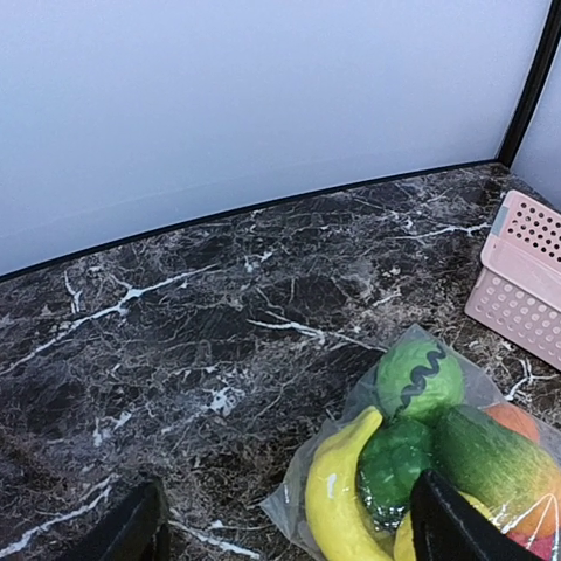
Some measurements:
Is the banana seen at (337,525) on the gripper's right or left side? right
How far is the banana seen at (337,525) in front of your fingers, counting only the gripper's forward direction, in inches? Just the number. 2.9
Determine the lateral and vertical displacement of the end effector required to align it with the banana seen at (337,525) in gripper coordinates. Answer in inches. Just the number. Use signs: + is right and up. 1.2, -5.4
